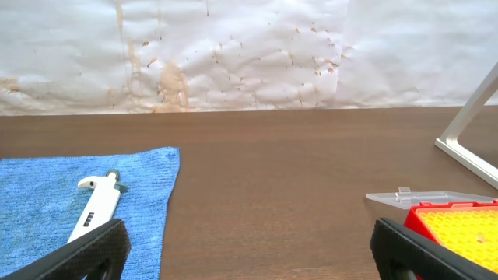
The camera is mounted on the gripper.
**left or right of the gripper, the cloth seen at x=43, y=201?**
Pretty sure it's left.

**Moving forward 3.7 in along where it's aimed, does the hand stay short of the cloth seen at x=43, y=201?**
Yes.

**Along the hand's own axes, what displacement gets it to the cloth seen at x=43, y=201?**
Shift 11.3 in left, 6.0 in down and 7.1 in forward.

